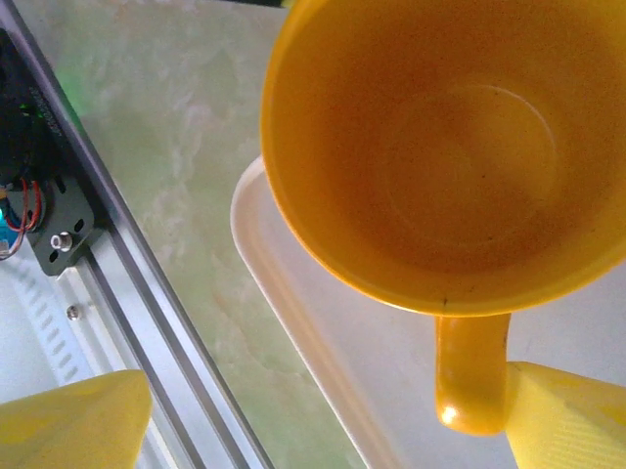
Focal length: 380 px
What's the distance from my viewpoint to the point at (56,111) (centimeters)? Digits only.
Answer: 27.6
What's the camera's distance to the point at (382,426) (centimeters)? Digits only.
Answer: 17.7
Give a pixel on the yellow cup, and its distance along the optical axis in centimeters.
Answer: (440,147), 14.7 cm
